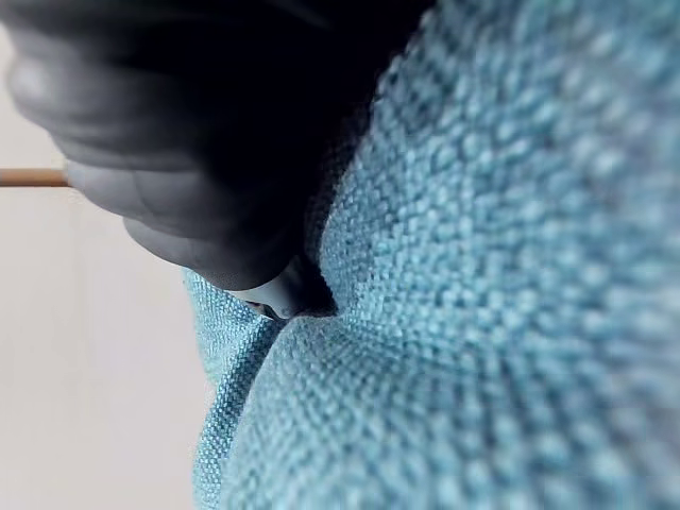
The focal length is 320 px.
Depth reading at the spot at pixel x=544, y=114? It's 0.034m away.
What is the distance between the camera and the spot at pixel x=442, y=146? About 0.041m from the camera.
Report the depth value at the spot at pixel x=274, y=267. About 0.072m from the camera.
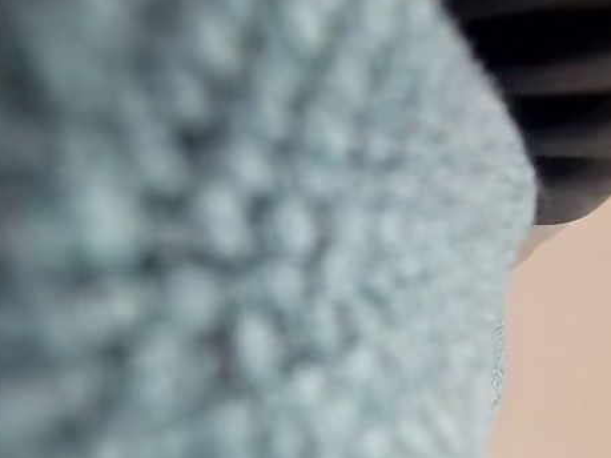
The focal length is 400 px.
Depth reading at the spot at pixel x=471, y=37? It's 0.066m away.
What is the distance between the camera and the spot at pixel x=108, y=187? About 0.037m from the camera.
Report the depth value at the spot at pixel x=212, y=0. About 0.037m from the camera.
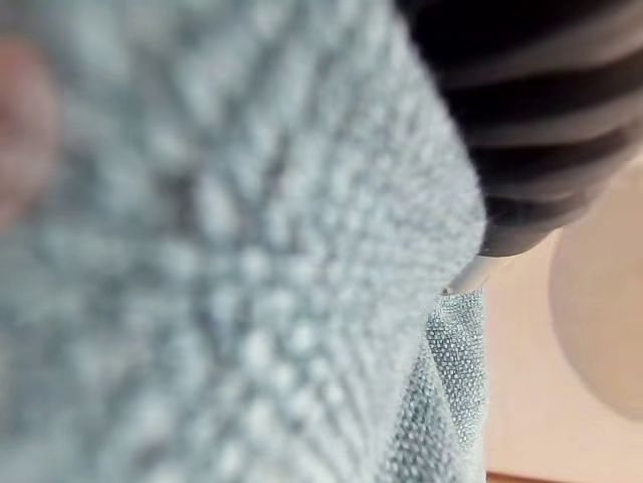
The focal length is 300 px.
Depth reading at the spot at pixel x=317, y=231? It's 0.063m away.
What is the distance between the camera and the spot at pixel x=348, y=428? About 0.050m from the camera.
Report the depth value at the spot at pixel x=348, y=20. About 0.056m from the camera.
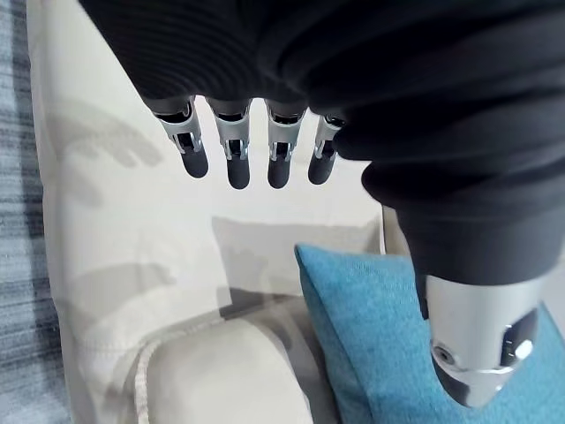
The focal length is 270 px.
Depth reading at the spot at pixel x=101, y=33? It's 0.067m away.
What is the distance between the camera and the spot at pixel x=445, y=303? About 0.077m from the camera.
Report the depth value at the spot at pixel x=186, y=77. About 0.081m from the camera.
